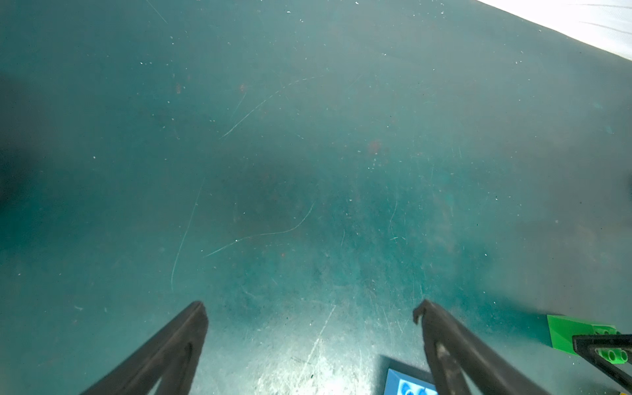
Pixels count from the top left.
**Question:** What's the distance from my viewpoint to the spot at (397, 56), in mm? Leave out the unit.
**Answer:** 300

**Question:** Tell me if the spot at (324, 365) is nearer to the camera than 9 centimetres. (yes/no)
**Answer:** no

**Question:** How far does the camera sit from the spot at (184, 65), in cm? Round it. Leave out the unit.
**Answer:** 23

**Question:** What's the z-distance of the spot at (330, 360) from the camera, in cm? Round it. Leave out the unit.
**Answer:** 19

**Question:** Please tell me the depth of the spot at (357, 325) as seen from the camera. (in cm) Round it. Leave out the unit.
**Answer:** 20

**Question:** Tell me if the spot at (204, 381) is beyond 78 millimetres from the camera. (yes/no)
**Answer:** yes

